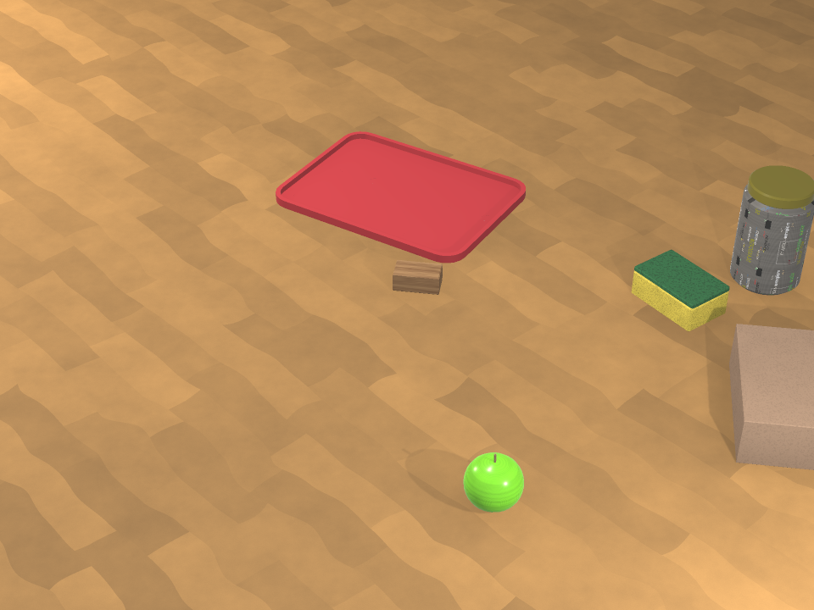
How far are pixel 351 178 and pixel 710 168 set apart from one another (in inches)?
19.80

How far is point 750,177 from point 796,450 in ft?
1.227

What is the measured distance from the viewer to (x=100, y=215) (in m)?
1.876

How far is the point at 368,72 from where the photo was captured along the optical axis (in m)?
2.208

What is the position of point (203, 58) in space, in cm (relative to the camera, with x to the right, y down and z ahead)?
(-32.3, -39.0, 224.1)

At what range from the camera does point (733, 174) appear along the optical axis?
1.970 metres

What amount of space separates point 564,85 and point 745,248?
1.829 ft

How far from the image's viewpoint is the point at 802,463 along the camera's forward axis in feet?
4.885

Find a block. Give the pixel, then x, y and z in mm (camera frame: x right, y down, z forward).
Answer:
(417, 277), at (13, -34, 1727)

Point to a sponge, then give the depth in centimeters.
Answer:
(680,290), 168.1 centimeters

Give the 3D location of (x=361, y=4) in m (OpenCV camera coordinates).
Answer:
(-0.077, -0.511, 2.407)

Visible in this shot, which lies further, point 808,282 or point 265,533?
point 808,282

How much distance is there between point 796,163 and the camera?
199.5 cm

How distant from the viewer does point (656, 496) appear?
1.460 metres

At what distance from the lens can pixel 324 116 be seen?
209.5 centimetres

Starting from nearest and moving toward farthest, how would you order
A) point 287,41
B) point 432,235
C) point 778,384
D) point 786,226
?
point 778,384 < point 786,226 < point 432,235 < point 287,41

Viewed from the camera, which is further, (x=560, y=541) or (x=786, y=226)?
(x=786, y=226)

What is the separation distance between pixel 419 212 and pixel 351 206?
9.2cm

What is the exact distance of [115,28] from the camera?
232.7cm
